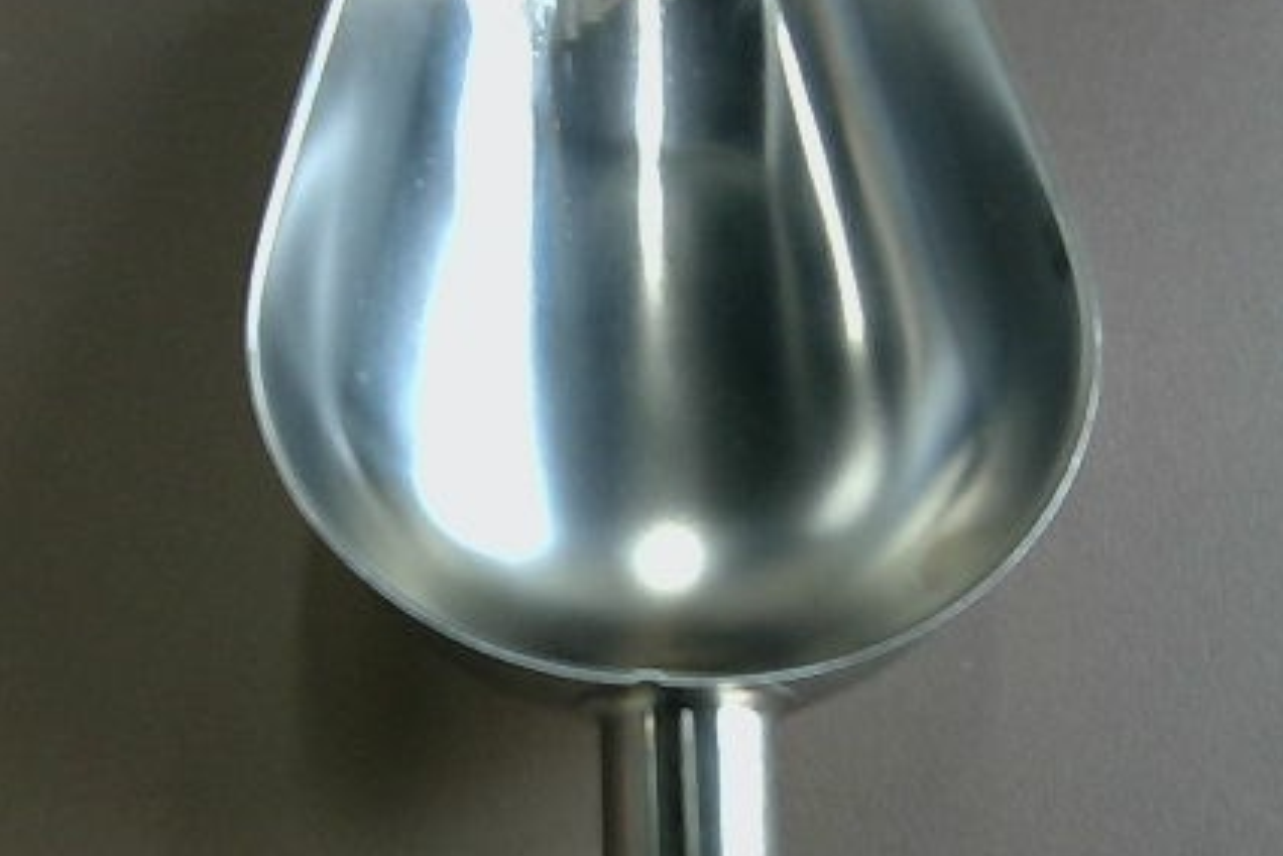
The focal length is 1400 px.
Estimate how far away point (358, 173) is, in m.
0.18
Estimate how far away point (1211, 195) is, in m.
0.21
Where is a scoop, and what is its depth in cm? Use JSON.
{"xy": [676, 313], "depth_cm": 19.0}
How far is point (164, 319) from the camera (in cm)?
20.5
